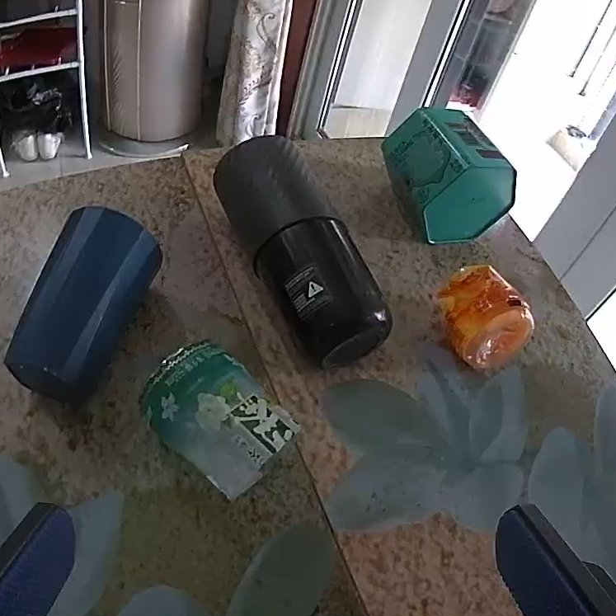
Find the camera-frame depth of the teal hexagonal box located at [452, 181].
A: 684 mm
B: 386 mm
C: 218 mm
B
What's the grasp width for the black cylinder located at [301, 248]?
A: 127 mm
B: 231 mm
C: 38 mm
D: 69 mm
D
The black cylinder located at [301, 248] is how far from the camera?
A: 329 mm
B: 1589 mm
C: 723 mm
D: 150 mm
A
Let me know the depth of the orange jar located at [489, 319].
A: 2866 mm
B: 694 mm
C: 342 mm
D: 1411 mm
C
